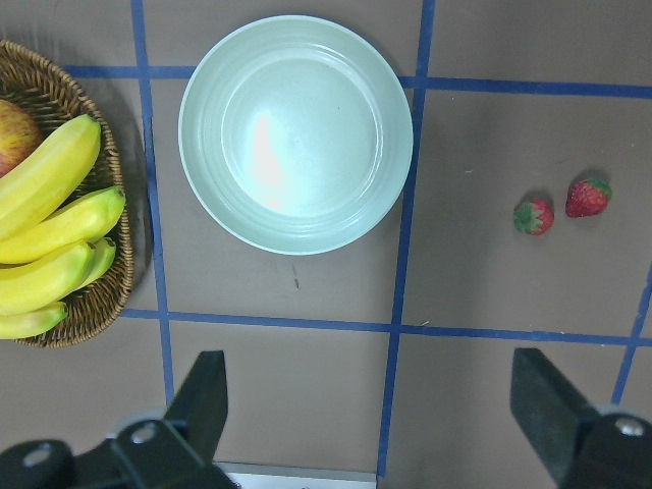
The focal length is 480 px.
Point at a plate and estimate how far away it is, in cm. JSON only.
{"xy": [295, 121], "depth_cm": 41.0}
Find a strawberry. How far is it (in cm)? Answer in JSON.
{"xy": [589, 196], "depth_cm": 40.0}
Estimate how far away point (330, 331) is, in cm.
48.5
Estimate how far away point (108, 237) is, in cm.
42.5
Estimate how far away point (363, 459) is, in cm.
53.9
